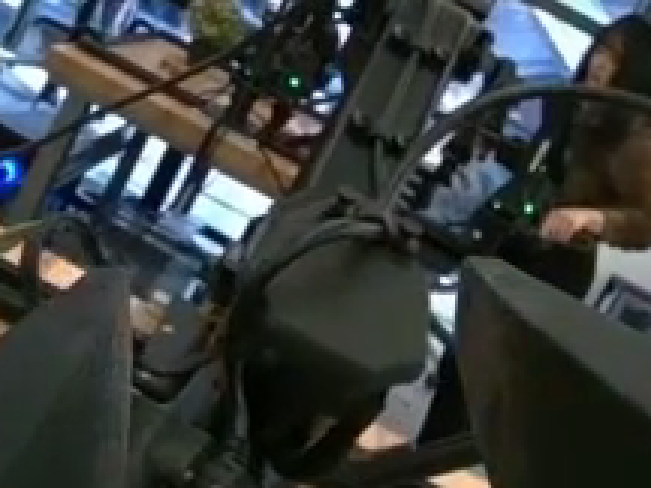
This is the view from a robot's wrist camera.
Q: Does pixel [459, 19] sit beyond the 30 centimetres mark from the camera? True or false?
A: true
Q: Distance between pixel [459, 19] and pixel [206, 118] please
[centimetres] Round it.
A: The distance is about 158 centimetres.
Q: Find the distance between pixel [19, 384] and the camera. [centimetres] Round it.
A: I'd estimate 7 centimetres.
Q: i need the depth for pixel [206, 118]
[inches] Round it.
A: 81 inches from the camera.
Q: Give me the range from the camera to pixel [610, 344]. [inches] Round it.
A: Approximately 3 inches.
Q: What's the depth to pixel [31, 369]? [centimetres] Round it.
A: I'd estimate 8 centimetres.
